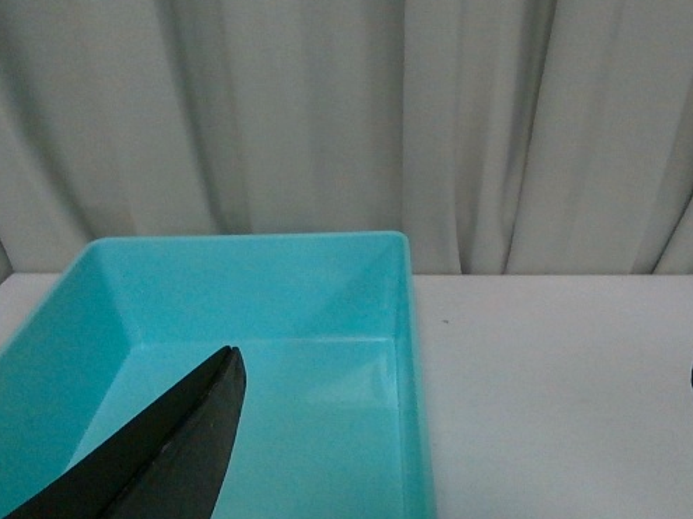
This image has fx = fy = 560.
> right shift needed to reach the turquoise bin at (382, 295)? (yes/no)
No
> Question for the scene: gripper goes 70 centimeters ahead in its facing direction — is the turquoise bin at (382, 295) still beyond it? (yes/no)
No
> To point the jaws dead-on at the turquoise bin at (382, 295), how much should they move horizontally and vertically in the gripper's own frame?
3.0 centimeters to the left, 20.7 centimeters down
